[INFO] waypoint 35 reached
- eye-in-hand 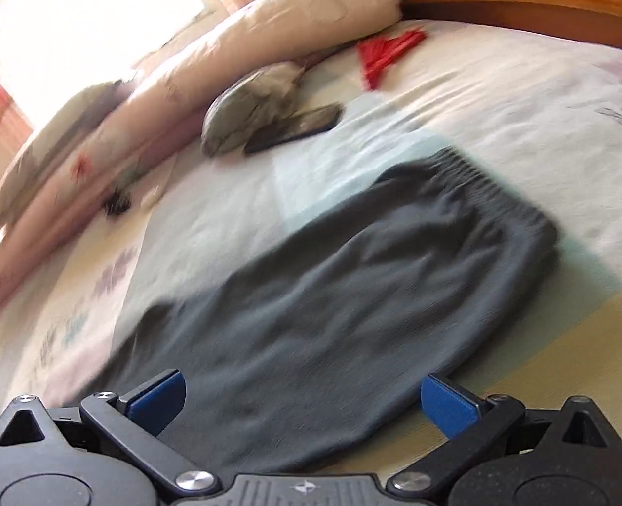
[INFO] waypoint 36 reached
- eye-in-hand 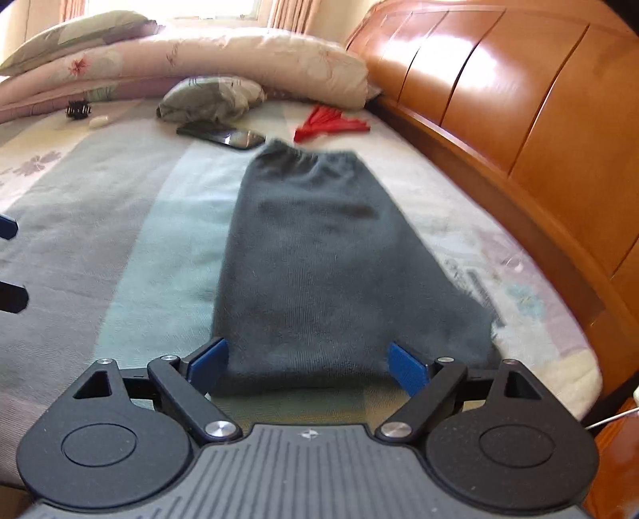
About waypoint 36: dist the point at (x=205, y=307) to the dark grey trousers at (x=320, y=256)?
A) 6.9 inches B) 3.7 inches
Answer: B
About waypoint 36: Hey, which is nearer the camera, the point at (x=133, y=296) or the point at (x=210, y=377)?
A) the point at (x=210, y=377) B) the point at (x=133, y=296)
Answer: A
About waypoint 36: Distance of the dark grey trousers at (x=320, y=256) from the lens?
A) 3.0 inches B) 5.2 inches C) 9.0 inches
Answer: C
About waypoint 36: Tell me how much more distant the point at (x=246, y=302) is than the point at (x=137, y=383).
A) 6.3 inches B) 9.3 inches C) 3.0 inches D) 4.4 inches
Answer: D
